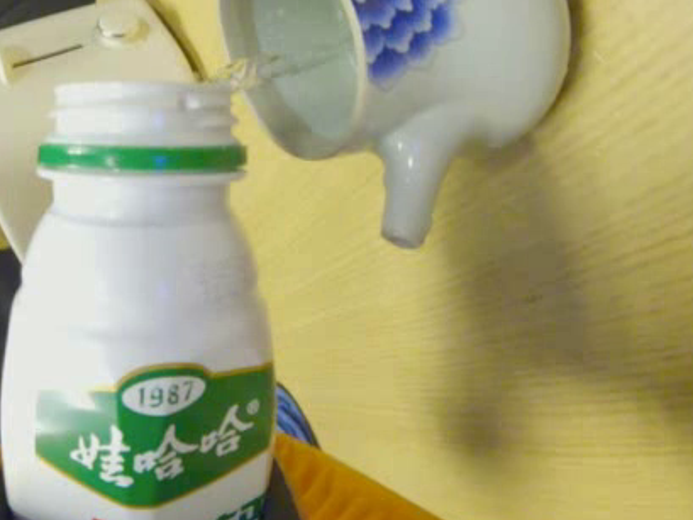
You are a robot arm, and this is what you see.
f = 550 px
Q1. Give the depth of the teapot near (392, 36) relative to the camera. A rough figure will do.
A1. About 7 cm from the camera.

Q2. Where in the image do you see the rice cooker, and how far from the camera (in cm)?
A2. There isn't a rice cooker in this view.

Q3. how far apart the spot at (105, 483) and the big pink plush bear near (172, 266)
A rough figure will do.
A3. I don't see a big pink plush bear.

